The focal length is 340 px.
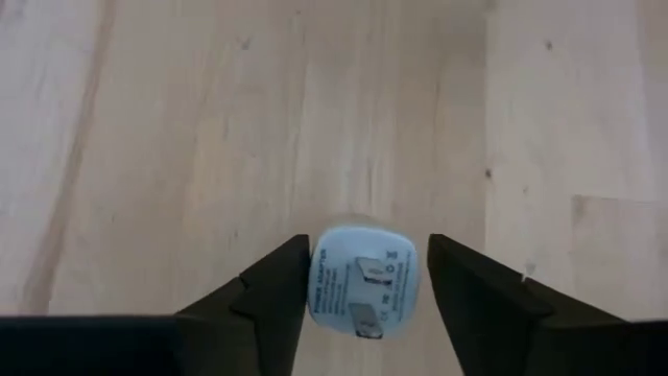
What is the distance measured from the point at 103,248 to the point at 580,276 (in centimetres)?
22.2

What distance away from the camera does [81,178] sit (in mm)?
148

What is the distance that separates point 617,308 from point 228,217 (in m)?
0.193

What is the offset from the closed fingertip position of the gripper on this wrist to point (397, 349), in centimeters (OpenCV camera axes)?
(1.7, 5.2, 4.1)

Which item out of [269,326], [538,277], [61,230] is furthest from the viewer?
[538,277]

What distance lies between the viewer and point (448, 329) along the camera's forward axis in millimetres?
92

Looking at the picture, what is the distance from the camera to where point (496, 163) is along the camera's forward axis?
0.563ft

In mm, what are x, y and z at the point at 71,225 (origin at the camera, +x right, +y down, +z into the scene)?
(-113, 15, 144)

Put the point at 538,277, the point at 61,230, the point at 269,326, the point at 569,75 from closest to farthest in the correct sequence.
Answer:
the point at 269,326 → the point at 61,230 → the point at 538,277 → the point at 569,75

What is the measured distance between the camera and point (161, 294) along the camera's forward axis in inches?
5.64

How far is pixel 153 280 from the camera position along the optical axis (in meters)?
0.144

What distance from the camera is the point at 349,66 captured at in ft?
0.565

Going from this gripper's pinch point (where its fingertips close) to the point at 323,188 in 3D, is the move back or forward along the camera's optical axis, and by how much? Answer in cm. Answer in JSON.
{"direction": "forward", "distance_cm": 5.0}

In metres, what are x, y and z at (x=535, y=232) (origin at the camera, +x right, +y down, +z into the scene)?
(0.100, 0.021, 0.167)

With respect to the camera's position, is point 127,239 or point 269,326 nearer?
point 269,326

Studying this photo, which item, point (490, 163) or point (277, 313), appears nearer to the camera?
point (277, 313)

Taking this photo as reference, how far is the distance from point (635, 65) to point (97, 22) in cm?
28.8

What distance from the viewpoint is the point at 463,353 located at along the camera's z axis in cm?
8.3

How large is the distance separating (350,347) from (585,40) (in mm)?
210

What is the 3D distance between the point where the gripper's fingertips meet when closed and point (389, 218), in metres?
0.054

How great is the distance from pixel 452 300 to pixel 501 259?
9.0 centimetres

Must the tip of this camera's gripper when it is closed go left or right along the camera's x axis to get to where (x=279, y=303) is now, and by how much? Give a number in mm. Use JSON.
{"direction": "left", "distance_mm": 22}

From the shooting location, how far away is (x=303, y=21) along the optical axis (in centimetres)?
17.4

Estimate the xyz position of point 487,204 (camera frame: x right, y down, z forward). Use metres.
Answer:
(0.076, 0.007, 0.167)

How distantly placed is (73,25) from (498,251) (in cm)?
23.0

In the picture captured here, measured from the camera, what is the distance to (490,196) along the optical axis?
0.551 ft

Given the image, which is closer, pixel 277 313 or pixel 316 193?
pixel 277 313
